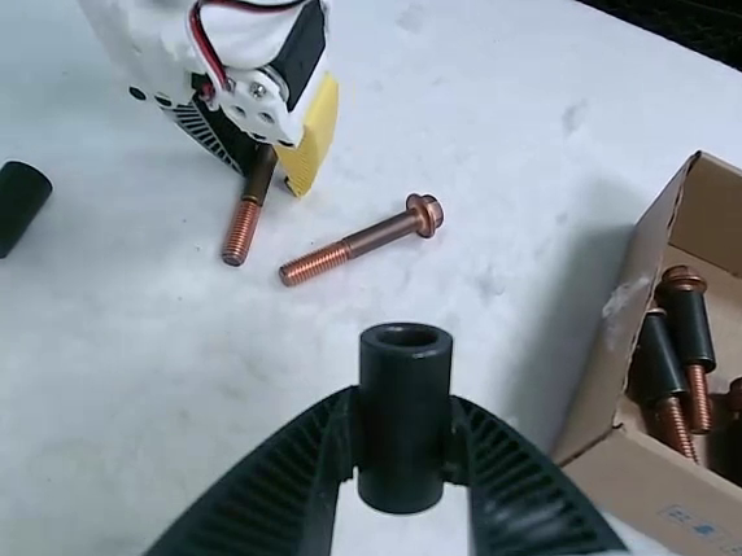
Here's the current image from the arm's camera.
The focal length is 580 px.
Give me the longest visible dimension of the upright black sleeve at (405, 376). A rough figure will do. Reply in plain English.
=> It comes to about 4 cm.
For my lab report, what is the width of the upright black sleeve at (405, 376)? A rough figure will do. Reply in plain English.
=> Just about 2 cm.
How far is the upright black sleeve at (405, 376) from where the picture was taken? A rough figure will do. Reply in plain English.
=> The upright black sleeve at (405, 376) sits about 12 cm away.
